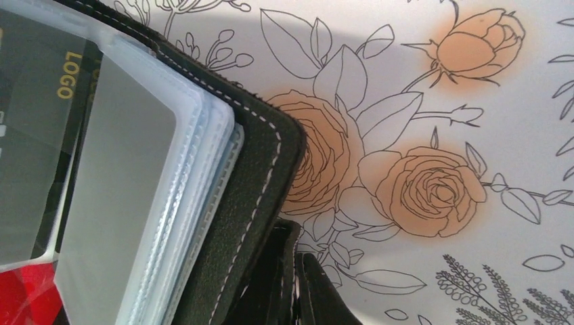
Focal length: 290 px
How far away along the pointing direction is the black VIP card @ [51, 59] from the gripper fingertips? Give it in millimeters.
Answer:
25 mm ahead.
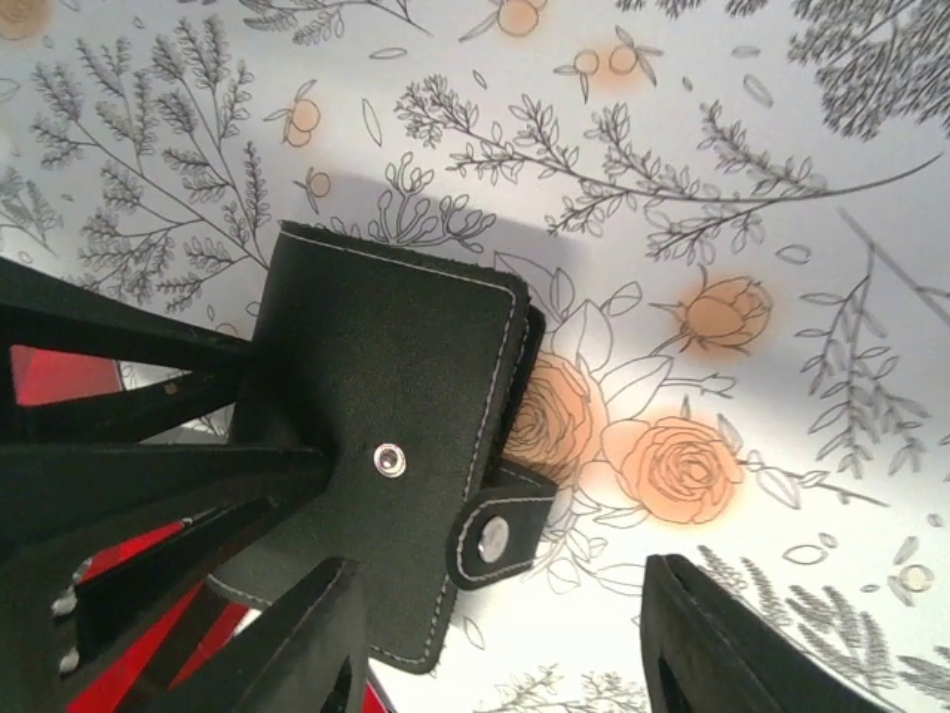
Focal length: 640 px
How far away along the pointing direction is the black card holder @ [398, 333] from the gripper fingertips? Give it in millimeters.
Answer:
73 mm ahead.
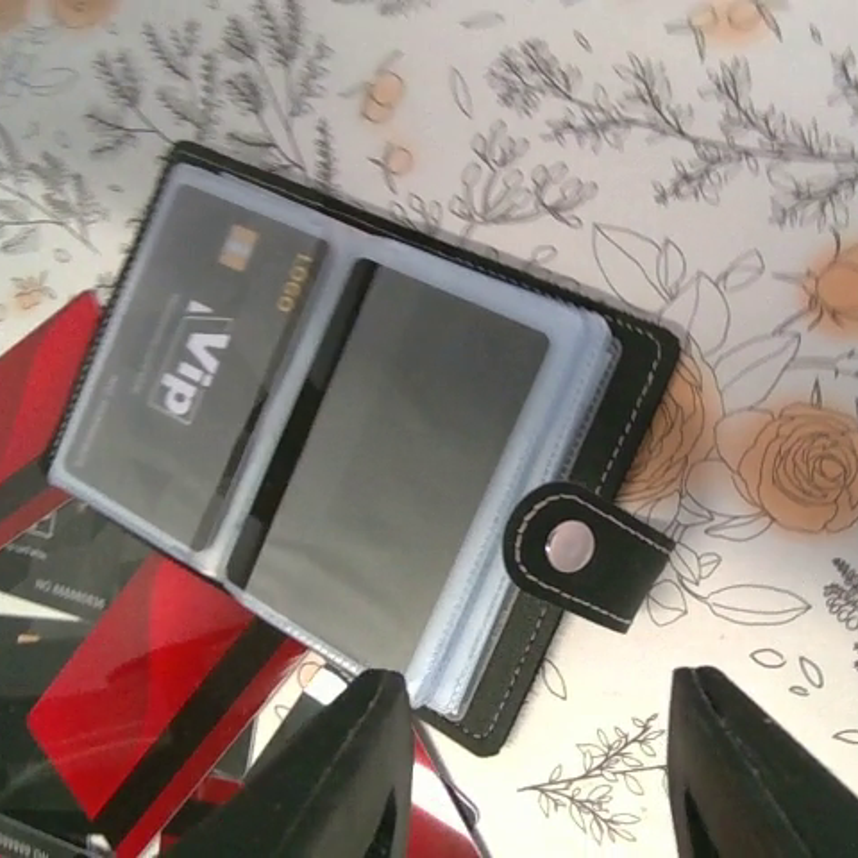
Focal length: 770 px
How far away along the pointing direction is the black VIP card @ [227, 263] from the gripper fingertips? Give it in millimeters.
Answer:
126 mm ahead.
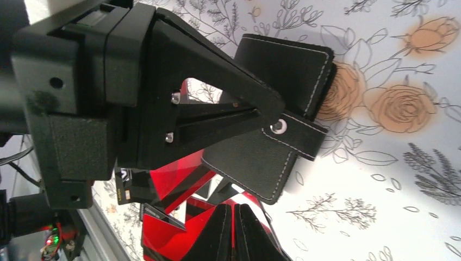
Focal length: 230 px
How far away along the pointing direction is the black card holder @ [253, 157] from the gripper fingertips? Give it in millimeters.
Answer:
69 mm ahead.
